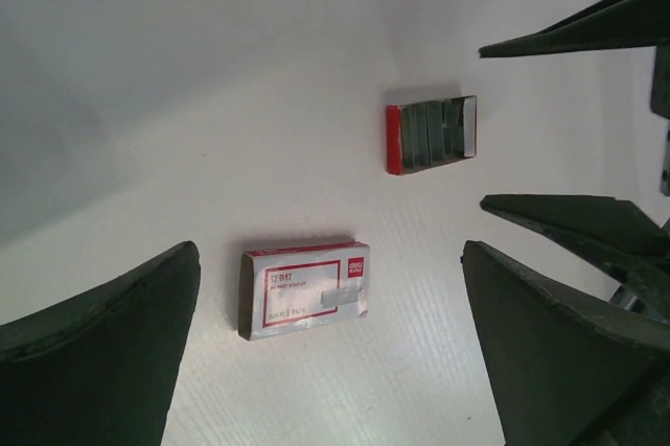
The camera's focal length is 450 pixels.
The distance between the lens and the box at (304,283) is twenty-one centimetres.
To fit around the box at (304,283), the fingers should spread four centimetres.
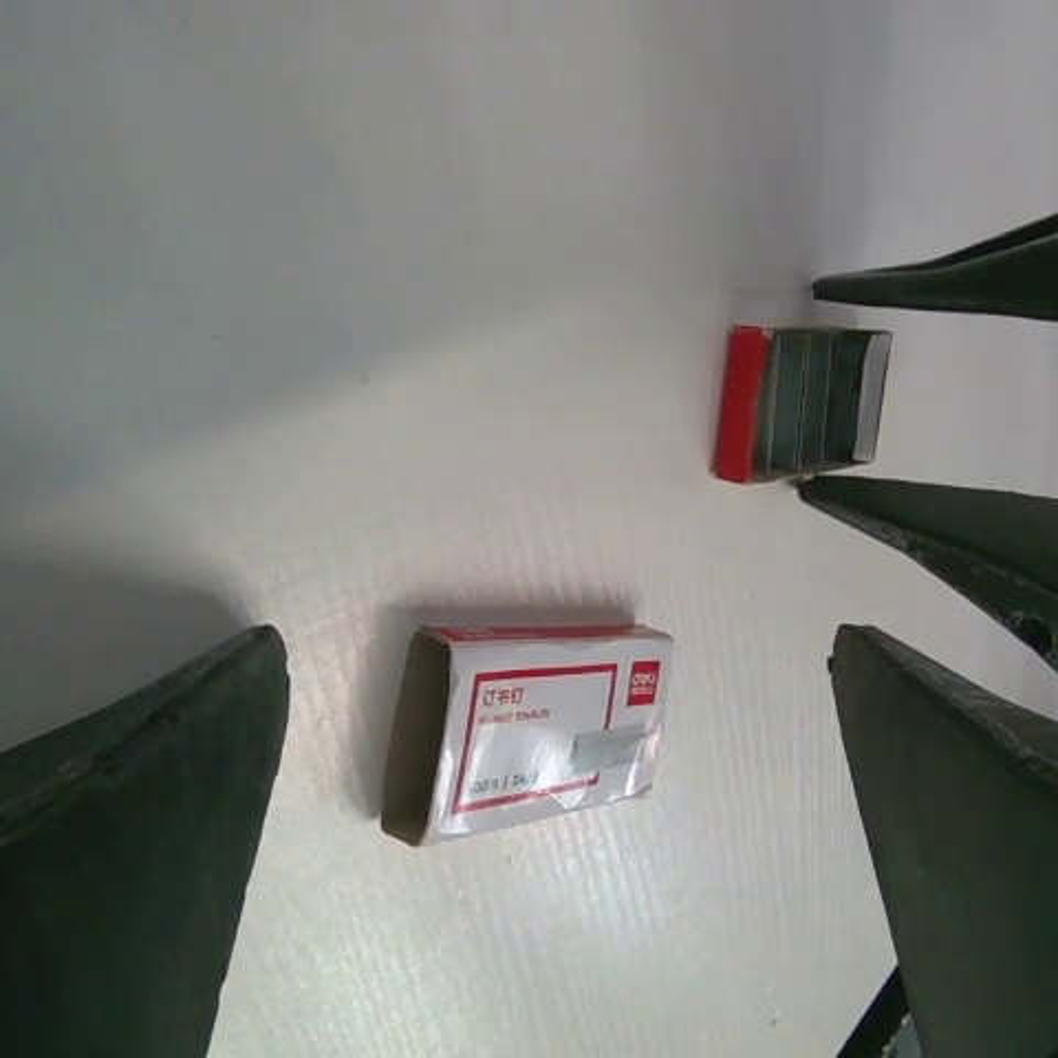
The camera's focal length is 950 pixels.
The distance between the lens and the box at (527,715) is eighteen centimetres.
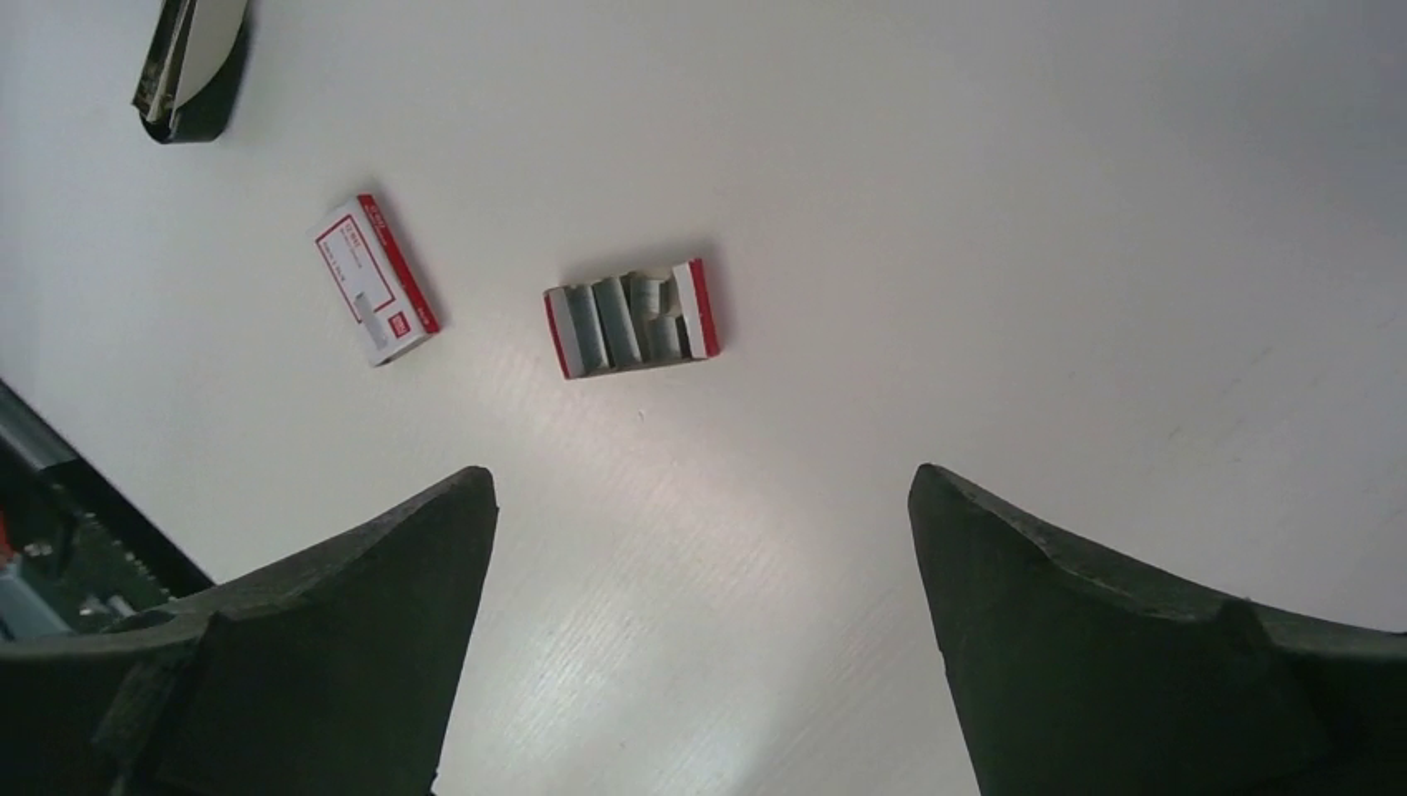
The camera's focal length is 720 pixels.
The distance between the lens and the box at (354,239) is thirty-two centimetres.
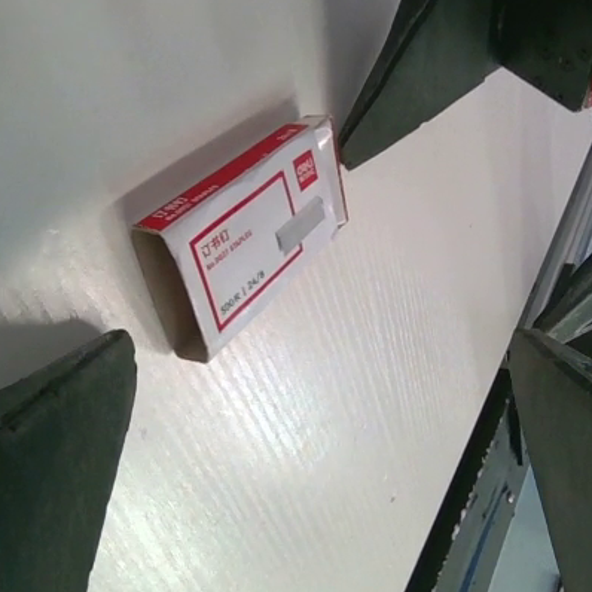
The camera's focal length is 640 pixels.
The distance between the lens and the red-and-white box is seventeen centimetres.
